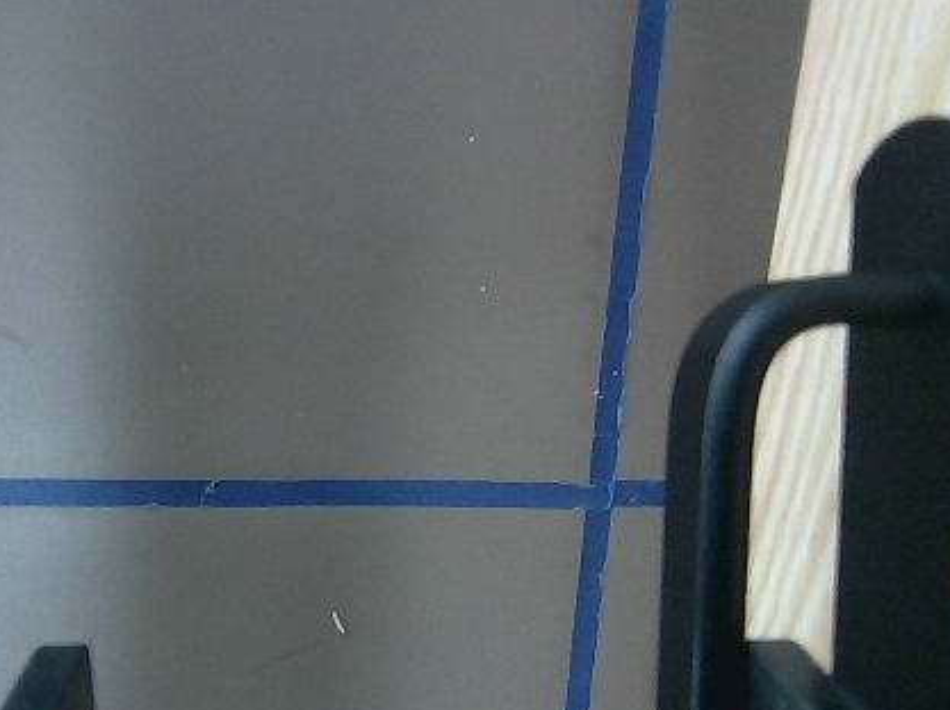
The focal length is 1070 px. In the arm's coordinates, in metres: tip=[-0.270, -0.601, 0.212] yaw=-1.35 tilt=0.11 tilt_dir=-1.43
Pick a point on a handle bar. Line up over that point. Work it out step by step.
Handle bar: at (705, 624)
Where the gripper would land: (317, 398)
Error right in the picture ≈ 0.034 m
Error up in the picture ≈ 0.016 m (as if seen from straight overhead; perspective puts the point's pixel below the landing spot)
Picture right, in the arm's axes = (cos(yaw), sin(yaw)) = (cos(-1.35), sin(-1.35)) = (0.219, -0.976)
Picture up, in the arm's axes = (-sin(yaw), cos(yaw)) = (0.976, 0.219)
Move = error right × picture right + error up × picture up = 0.034 × (0.219, -0.976) + 0.016 × (0.976, 0.219) = (0.023, -0.030) m
Target = tip + move = (-0.270, -0.601) + (0.023, -0.030) = (-0.247, -0.631) m
Distance to move = √(0.023² + (-0.030)²) = 0.038 m
Already lined up (within 0.02 m)? 0.038 ≥ 0.02, so no
